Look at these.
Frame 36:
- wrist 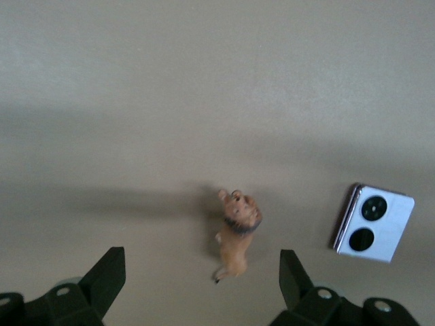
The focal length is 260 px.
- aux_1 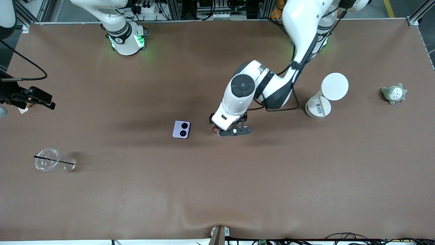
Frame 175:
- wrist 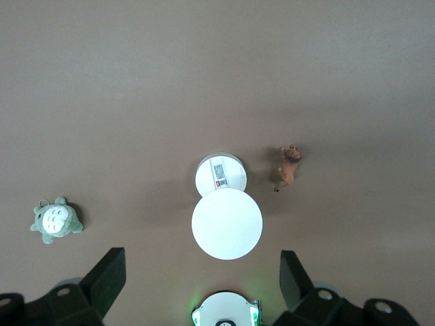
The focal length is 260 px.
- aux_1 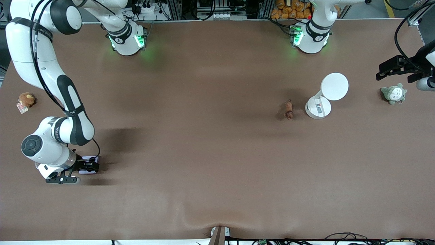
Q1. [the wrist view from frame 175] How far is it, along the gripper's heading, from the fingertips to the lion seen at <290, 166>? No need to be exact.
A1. Approximately 413 mm.

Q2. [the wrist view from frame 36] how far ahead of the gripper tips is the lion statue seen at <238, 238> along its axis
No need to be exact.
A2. 76 mm or so.

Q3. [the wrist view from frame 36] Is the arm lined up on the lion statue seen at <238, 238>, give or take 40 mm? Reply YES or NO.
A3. YES

